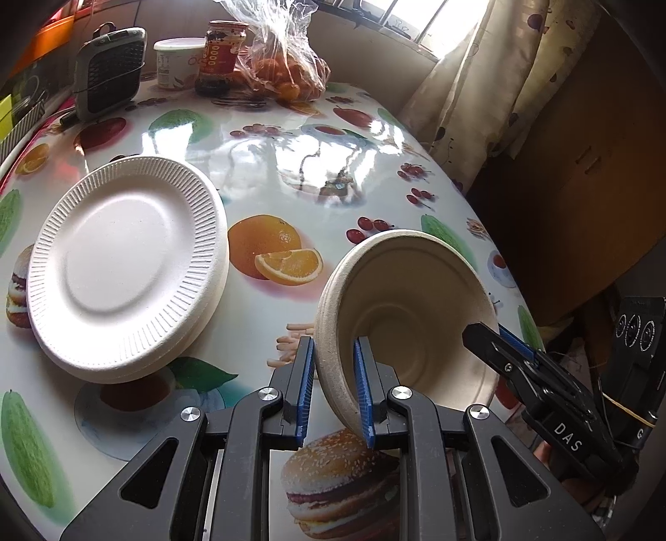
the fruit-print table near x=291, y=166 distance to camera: 10.6 inches
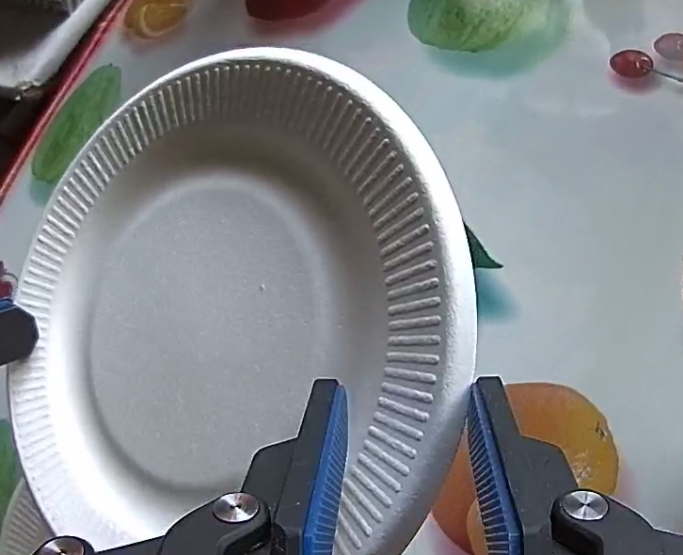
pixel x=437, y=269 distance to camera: 5.1 inches
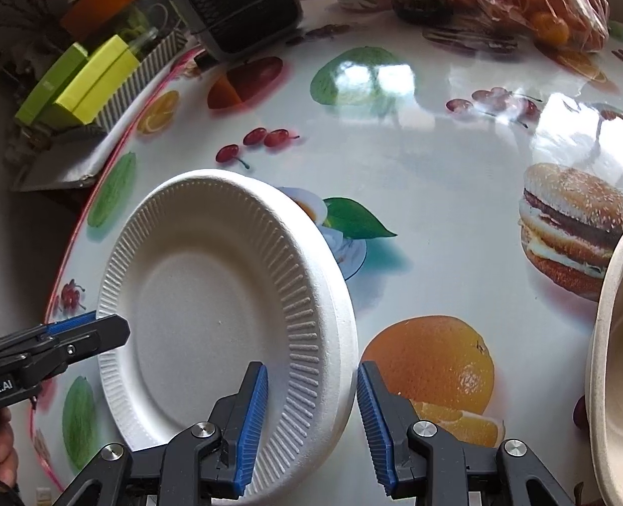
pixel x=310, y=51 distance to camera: 10.2 inches
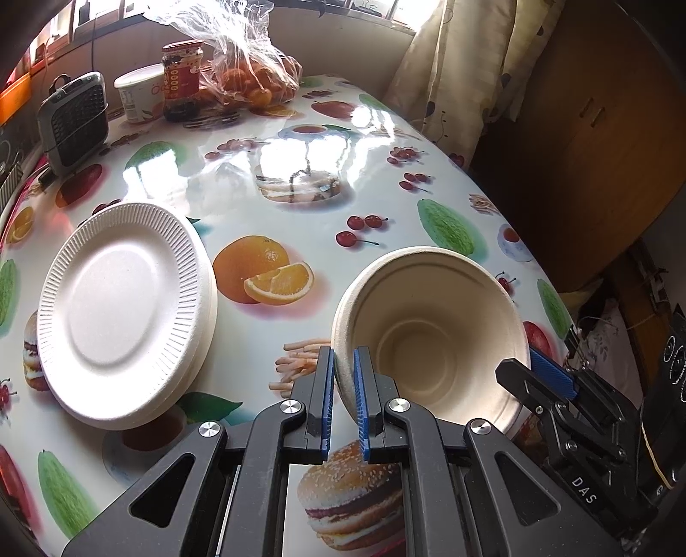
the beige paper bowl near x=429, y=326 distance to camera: 7.2 inches
